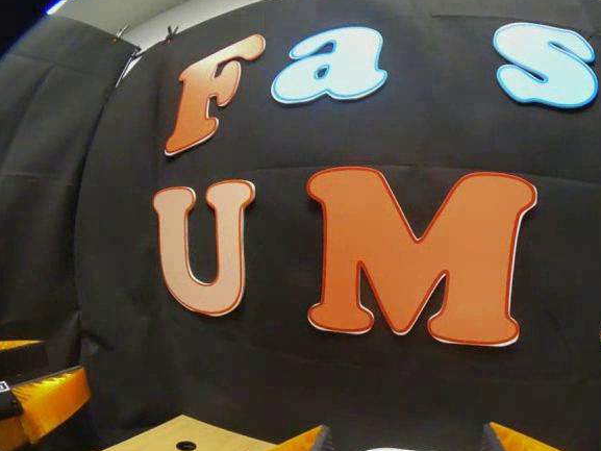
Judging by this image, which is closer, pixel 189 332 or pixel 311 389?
pixel 311 389

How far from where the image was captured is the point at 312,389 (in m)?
0.564

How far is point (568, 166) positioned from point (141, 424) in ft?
3.878

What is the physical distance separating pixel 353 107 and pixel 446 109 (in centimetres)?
16.7

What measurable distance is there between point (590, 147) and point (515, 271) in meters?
0.292

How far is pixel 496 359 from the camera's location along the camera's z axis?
0.427 meters

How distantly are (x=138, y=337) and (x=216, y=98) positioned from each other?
66.4 cm

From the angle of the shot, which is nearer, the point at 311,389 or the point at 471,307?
the point at 471,307

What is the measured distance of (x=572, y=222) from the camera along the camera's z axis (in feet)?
1.302

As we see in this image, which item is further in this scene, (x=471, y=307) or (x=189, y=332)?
(x=189, y=332)

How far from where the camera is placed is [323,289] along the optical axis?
21.96 inches

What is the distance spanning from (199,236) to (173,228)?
83 mm

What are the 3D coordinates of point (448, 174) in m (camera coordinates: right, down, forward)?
(0.230, -0.101, 0.495)

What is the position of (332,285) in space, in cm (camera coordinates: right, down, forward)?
(5.3, 11.5, 54.9)

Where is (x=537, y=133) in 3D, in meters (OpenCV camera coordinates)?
(0.373, -0.199, 0.437)

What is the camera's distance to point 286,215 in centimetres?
61.1

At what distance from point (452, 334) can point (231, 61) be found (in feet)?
2.796

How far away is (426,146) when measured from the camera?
0.518 m

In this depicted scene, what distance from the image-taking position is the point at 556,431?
35.7 cm

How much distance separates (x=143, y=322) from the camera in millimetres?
731

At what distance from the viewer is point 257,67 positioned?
2.311ft
